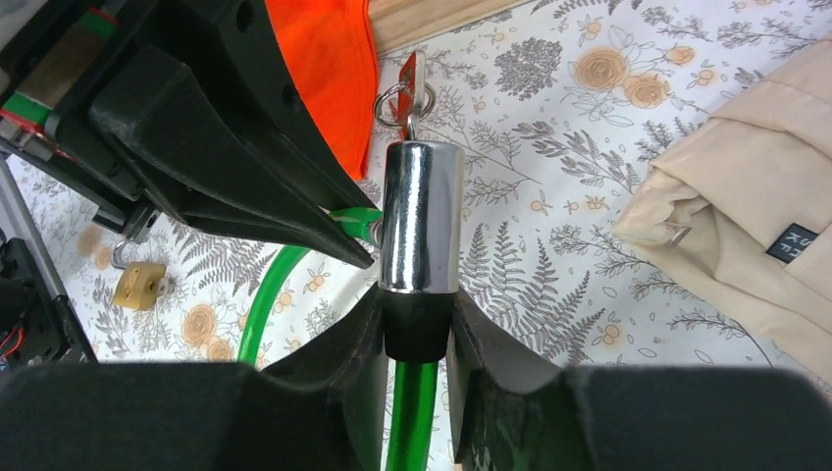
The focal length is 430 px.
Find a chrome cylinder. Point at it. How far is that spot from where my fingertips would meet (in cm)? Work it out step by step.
Where the fingertips would meet: pixel (417, 292), depth ≈ 14.9 cm
Chrome cylinder: pixel (426, 164), depth ≈ 11.6 cm
Ahead = object depth − fingertip depth = 11.6 − 14.9 = -3.3 cm
Right of the fingertips ≈ 0.3 cm
Down from the fingertips ≈ -3.9 cm
Straight-line distance = √(ahead² + right² + down²) = √((-3.3)² + 0.3² + (-3.9)²) = 5.1 cm
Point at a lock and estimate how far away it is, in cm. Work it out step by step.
Position in the image: (142, 282)
Edge pixels: (138, 309), (145, 262)
Span in the image = √((145 − 138)² + (309 − 262)²) = 48 px
Actual span ≈ 4.9 cm
Depth = focal length × actual span ÷ span in the image = 430 × 4.9 ÷ 48 = 43.9 cm
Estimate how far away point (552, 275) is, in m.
0.31
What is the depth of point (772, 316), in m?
0.25
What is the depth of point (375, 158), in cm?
39.3
